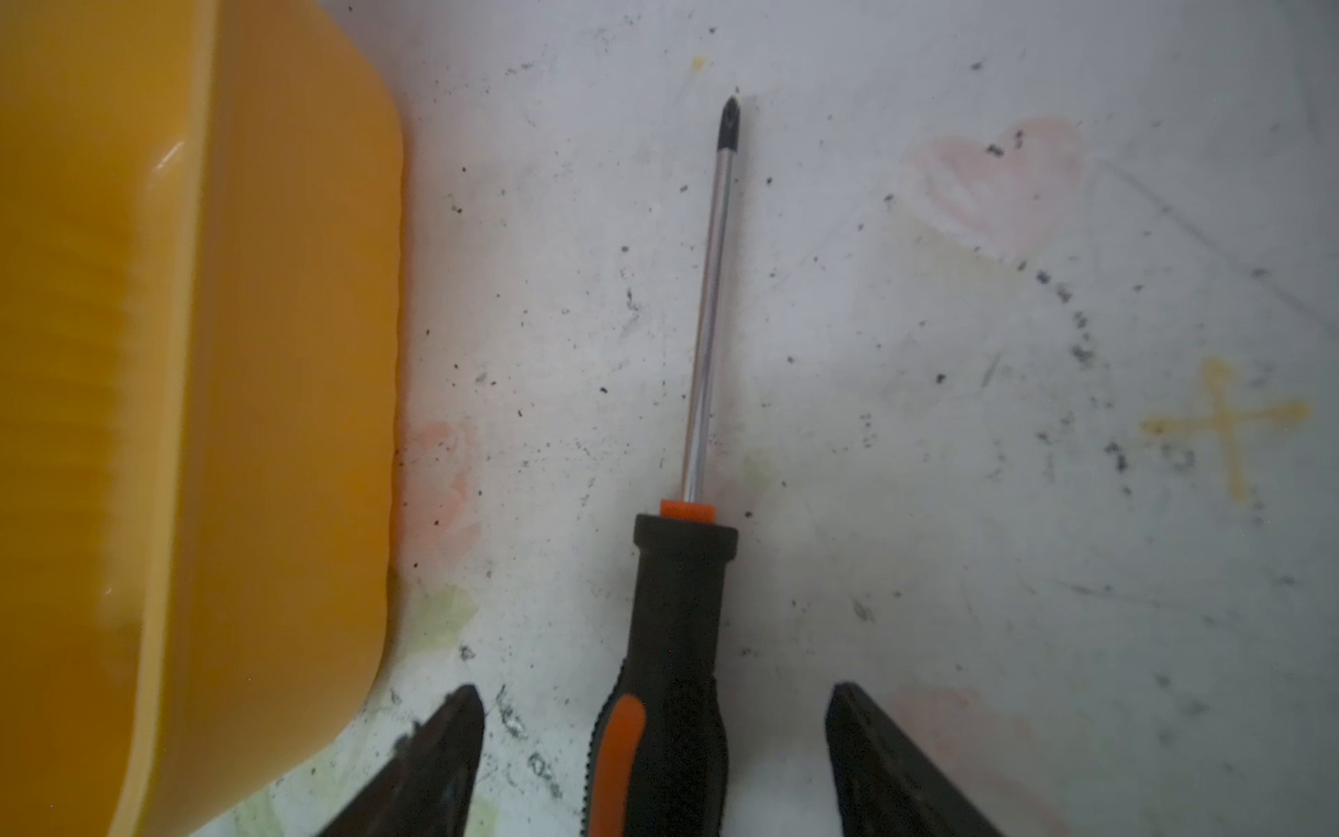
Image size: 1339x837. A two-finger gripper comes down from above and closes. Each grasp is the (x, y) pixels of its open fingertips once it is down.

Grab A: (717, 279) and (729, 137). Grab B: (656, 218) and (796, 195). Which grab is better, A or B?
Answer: B

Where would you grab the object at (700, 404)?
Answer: [[673, 216], [773, 210]]

